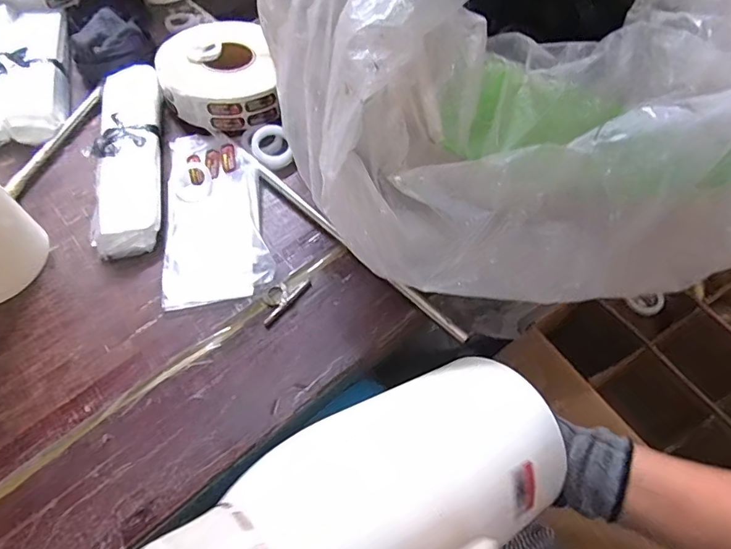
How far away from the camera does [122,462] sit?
464 mm

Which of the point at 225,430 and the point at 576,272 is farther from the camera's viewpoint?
the point at 225,430

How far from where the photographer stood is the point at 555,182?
1.281 feet

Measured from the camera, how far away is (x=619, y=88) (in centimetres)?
42.3

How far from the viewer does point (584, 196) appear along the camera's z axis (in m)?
0.390

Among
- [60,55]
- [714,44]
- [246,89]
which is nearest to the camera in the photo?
[714,44]

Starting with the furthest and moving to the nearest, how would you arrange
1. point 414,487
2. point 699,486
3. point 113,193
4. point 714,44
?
point 113,193, point 714,44, point 699,486, point 414,487

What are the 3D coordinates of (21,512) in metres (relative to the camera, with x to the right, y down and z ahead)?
(-0.317, 0.219, 0.443)

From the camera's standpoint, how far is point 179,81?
671mm

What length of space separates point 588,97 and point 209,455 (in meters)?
0.473

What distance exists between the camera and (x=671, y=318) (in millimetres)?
759

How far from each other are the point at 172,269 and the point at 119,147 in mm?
194

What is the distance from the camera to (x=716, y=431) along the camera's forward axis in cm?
67.2

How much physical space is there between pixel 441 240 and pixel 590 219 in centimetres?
11.9

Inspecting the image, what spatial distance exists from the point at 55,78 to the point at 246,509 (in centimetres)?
74.3

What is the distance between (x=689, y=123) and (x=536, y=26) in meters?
0.322

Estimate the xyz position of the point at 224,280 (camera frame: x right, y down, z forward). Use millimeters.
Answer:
(-166, 7, 568)

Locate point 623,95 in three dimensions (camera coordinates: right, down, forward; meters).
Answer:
(0.220, -0.152, 0.423)

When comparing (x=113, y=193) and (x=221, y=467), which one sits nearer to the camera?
(x=221, y=467)

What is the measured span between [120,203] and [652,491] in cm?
61.0

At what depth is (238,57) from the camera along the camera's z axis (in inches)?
28.09

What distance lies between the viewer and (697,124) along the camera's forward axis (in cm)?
37.5

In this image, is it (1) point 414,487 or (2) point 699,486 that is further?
(2) point 699,486
